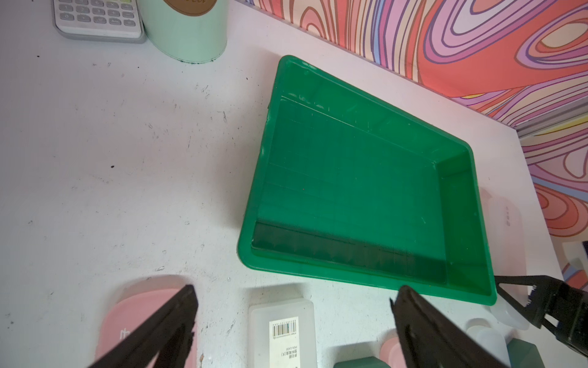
(1) What is the depth value of the calculator? Answer in a sentence.
Solution: The distance between the lens and the calculator is 9.1 in.
(2) The calculator is to the right of the end effector, true? (Y/N)
Solution: N
(3) How far above or below the gripper's pointing line does the calculator sit in the in-hand camera? Answer in a sentence.
Solution: In the gripper's frame, the calculator sits relative to its pointing line, up or down, at 5.3 in up.
